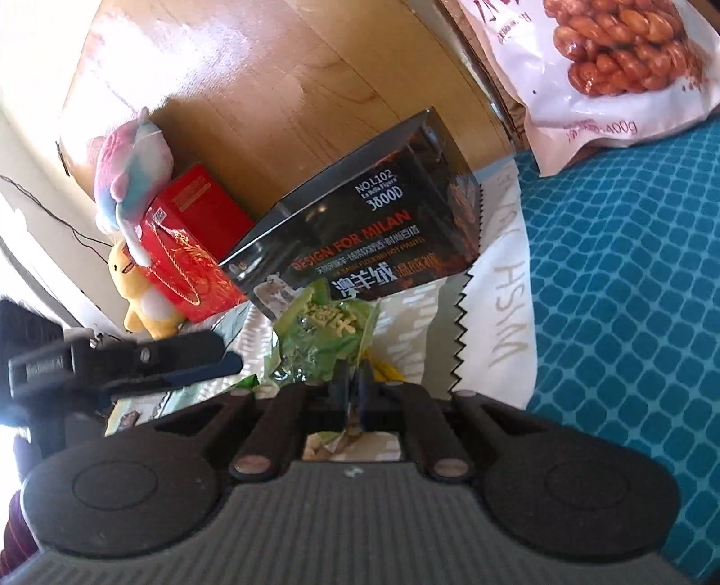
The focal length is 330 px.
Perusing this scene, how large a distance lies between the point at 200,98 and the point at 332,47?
200 mm

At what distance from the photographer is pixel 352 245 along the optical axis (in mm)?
216

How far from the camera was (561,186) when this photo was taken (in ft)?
0.583

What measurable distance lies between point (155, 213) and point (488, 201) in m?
0.404

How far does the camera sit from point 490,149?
305mm

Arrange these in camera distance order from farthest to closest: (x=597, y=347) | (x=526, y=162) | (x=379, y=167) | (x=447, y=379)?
(x=526, y=162), (x=379, y=167), (x=447, y=379), (x=597, y=347)

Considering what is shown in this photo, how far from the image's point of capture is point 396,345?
0.606ft

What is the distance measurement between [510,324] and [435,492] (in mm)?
110

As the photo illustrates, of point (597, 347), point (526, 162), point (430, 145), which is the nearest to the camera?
point (597, 347)

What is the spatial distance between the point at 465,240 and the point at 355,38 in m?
0.236

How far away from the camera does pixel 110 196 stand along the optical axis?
1.146ft

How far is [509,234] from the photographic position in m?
0.184

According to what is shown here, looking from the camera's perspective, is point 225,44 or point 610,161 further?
point 225,44

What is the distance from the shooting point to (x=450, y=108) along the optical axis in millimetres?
304

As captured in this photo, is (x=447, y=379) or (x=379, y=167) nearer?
(x=447, y=379)

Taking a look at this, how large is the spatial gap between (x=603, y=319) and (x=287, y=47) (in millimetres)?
361

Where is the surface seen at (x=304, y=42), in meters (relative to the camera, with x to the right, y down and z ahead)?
(-0.048, -0.253, 0.276)

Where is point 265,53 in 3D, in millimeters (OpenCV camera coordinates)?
(-94, -259, 294)

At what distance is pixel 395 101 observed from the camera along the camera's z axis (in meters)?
0.315

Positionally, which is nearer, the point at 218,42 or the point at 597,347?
the point at 597,347

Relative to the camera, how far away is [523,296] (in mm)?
145

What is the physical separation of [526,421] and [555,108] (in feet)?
0.692

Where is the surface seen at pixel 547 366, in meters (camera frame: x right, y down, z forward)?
(0.076, 0.030, 0.113)
